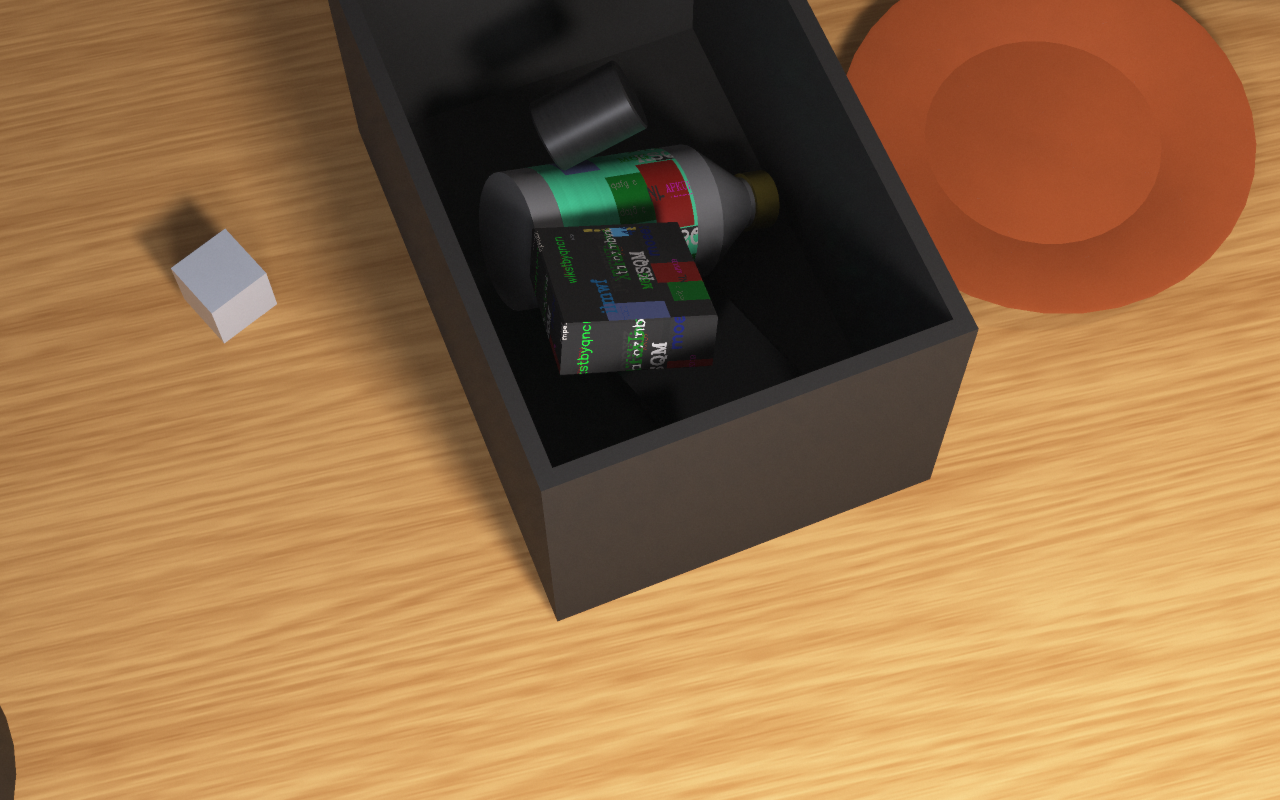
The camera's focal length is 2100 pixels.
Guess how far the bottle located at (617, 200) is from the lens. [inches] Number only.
39.8

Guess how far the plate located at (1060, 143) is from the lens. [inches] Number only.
44.4

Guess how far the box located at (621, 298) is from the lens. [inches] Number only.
36.9

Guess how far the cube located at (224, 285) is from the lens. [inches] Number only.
41.7

